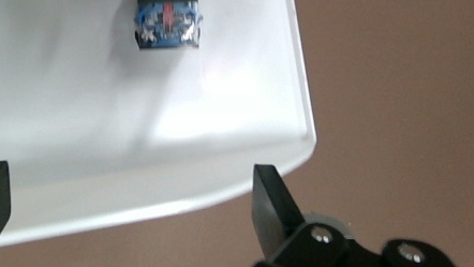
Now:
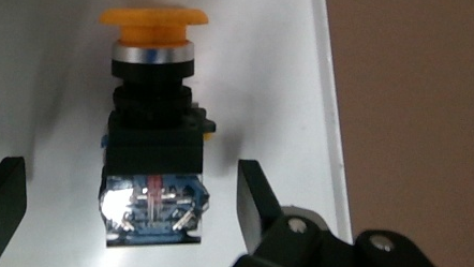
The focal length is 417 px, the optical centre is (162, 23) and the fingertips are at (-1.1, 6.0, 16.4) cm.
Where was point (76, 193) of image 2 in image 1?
[117, 38]
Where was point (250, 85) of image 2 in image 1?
out of view
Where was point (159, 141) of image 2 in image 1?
out of view
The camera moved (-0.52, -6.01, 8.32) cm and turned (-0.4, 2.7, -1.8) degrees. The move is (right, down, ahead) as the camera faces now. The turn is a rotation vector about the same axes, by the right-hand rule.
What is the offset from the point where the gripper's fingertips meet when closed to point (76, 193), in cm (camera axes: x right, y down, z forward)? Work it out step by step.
Same point in image 1: (117, 38)
Lens distortion: small
With the camera's turn undone = (117, 38) rotated by (0.4, -2.7, 1.8) degrees = (97, 33)
Shift in y = 33 - 193 = -160 px
Pixels from centre = 33 - 23 = 10 px
Depth = (focal length · move down - pixels from centre · move ahead) / shift = (417 · (-6.01) - 10 · 8.32) / (-160) = (-2506.17 - 83.2) / (-160) = -2589.37 / (-160) = 16.2 cm
Right of the camera = (x - centre x) · depth / focal length = (76 - 162) · 16.2 / 417 = -3.3 cm
Down from the camera = (y - centre y) · depth / focal length = (193 - 23) · 16.2 / 417 = 6.6 cm
Offset = (right, down, depth) - fingertips = (-3.3, 6.6, 16.2) - (-1.1, 6.0, 16.4) = (-2.2, 0.6, -0.2) cm
Between the fingers? maybe
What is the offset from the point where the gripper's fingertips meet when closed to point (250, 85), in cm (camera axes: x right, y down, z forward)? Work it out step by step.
Same point in image 1: out of view, so can't triangulate
Depth by eye ≈ 16.6 cm
Right of the camera = (x - centre x) · depth / focal length = (250 - 162) · 16.6 / 417 = 3.5 cm
Down from the camera = (y - centre y) · depth / focal length = (85 - 23) · 16.6 / 417 = 2.5 cm
Offset = (right, down, depth) - fingertips = (3.5, 2.5, 16.6) - (-1.1, 6.0, 16.4) = (4.6, -3.5, 0.2) cm
Between the fingers? no
